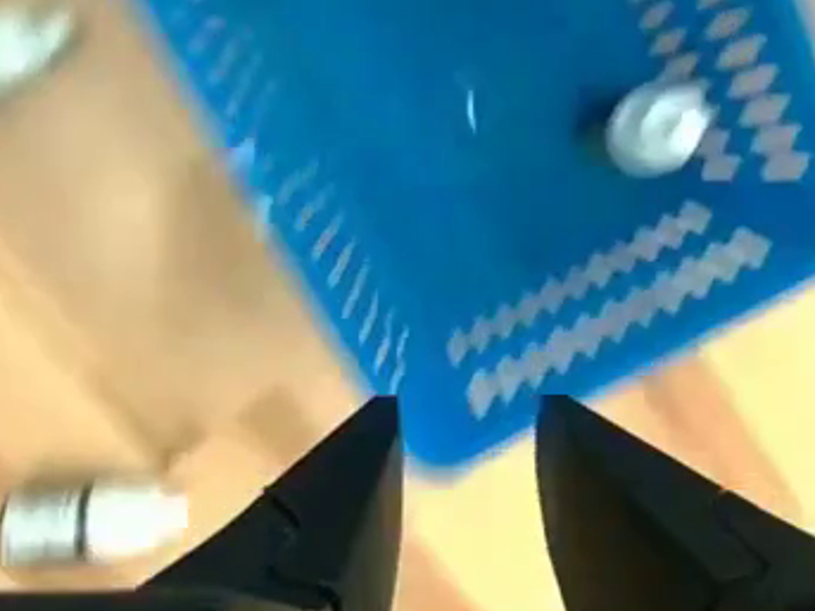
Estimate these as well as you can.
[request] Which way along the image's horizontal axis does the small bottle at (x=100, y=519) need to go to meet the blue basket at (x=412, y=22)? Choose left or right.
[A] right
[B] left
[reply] A
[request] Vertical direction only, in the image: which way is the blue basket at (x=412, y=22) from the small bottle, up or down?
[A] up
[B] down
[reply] A
